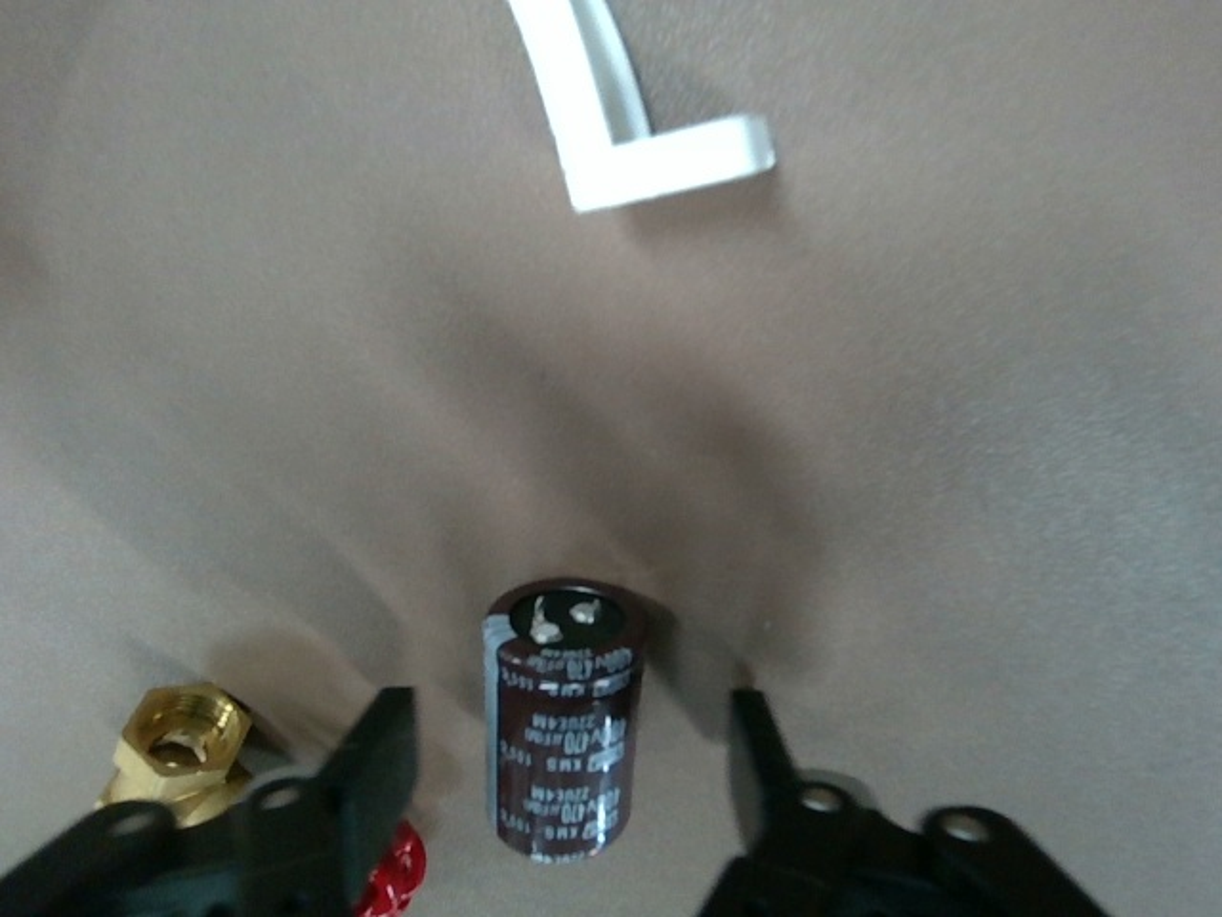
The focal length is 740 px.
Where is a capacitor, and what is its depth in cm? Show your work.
Position in the image: (562, 639)
Edges: (565, 579), (565, 860)
Span in the image = 860 - 579 = 281 px
Physical span ≈ 5.3 cm
Distance = focal length × physical span / span in the image = 740 × 5.3 / 281 = 14.0 cm
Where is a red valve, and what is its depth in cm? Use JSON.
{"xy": [396, 877], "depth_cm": 16.1}
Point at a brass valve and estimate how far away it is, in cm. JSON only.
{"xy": [176, 753], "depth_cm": 16.3}
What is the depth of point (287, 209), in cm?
13.3
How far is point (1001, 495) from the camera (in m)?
0.13
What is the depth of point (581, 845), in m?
0.14
